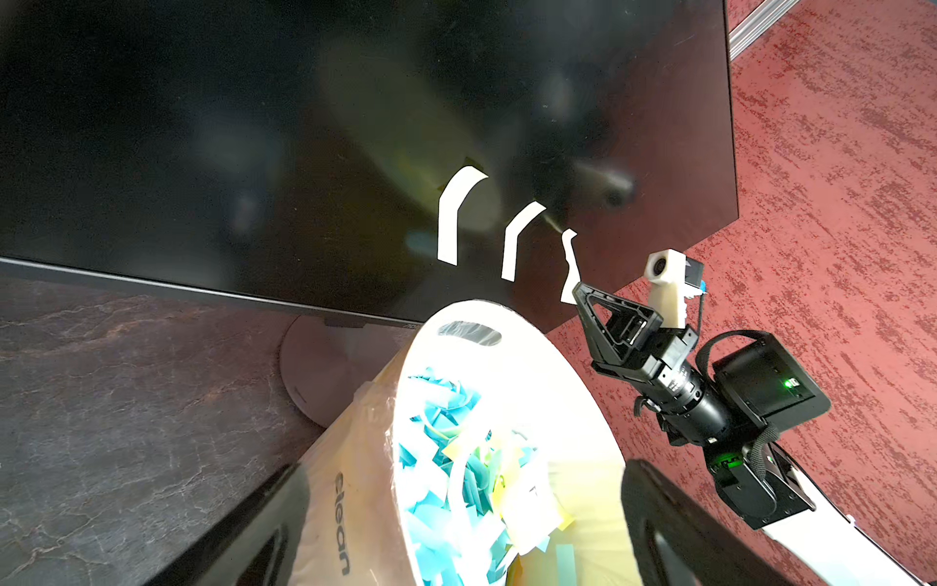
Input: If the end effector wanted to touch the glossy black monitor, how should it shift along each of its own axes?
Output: 11.7 centimeters left, 7.3 centimeters up, 11.7 centimeters forward
